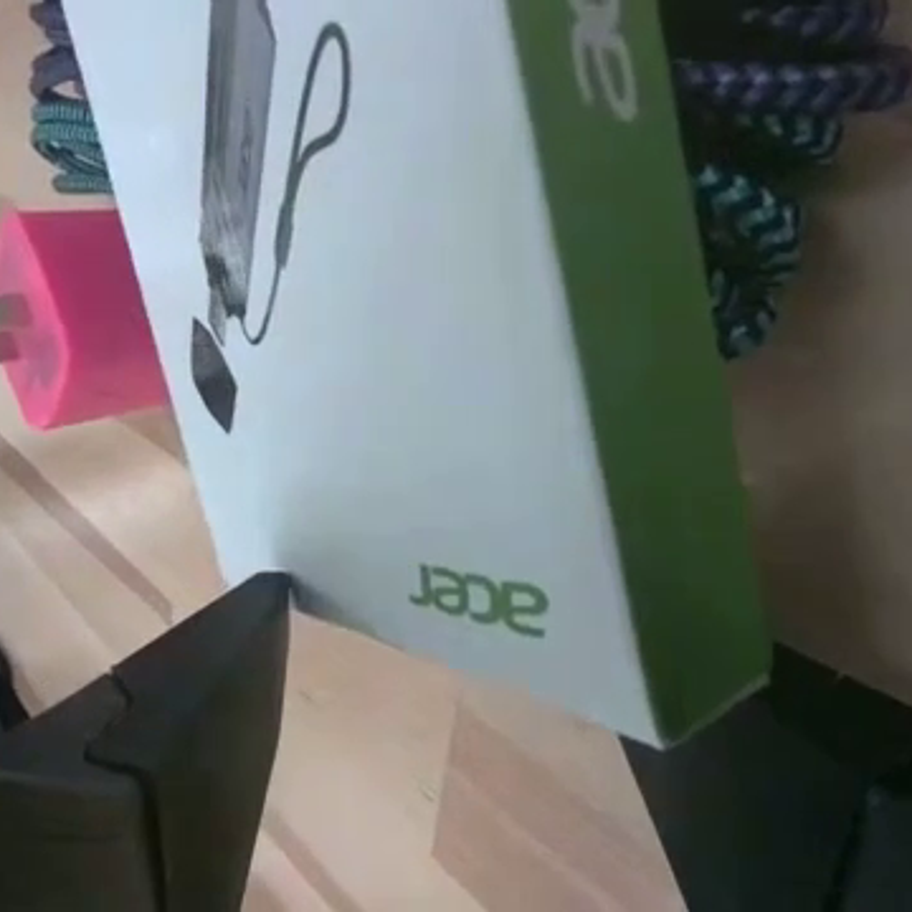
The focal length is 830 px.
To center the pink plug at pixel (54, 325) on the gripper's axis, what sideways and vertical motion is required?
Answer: 6.3 centimetres left, then 2.9 centimetres up.
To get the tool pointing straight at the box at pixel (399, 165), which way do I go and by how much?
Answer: 0.8 centimetres left, then 5.5 centimetres up.
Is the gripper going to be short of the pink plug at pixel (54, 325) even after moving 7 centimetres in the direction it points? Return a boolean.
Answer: False
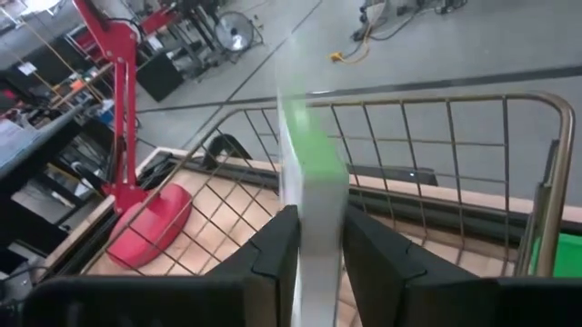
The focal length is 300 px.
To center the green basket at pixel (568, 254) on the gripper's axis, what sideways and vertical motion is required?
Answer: 13.0 centimetres right, then 3.9 centimetres down.
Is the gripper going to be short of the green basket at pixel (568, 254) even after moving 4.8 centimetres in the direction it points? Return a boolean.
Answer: False
